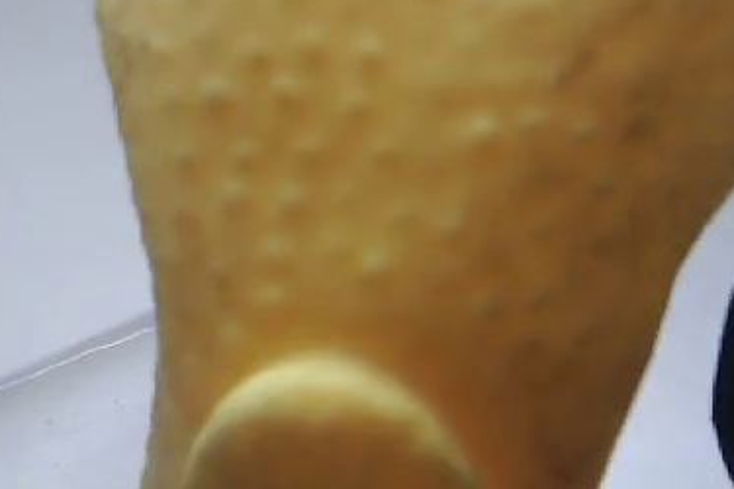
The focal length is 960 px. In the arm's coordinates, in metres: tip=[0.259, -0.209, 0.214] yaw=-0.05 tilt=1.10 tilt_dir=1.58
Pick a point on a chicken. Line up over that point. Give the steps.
Chicken: at (455, 42)
Spot straight below the gripper: (340, 391)
Offset right in the image ≈ 0.015 m
Offset up in the image ≈ 0.002 m
Image right, in the arm's axes = (cos(yaw), sin(yaw)) = (cos(-0.05), sin(-0.05)) = (0.999, -0.050)
Image up, in the arm's axes = (-sin(yaw), cos(yaw)) = (0.050, 0.999)
Move = offset right × image right + offset up × image up = 0.015 × (0.999, -0.050) + 0.002 × (0.050, 0.999) = (0.015, 0.001) m
Target = tip + move = (0.259, -0.209) + (0.015, 0.001) = (0.274, -0.208) m
Length of the move = √(0.015² + 0.001²) = 0.015 m
Lined up before moving (within 0.02 m)? 0.015 < 0.02, so yes
